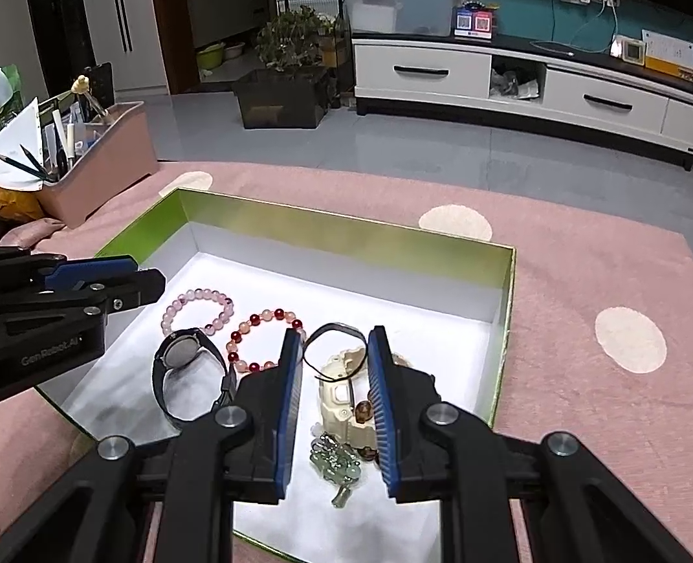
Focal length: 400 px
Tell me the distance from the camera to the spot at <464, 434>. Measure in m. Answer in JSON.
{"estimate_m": 0.075}

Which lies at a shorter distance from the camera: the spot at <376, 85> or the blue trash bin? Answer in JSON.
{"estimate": null}

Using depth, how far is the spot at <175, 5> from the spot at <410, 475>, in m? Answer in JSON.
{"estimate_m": 2.923}

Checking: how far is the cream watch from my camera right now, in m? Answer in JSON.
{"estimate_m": 0.207}

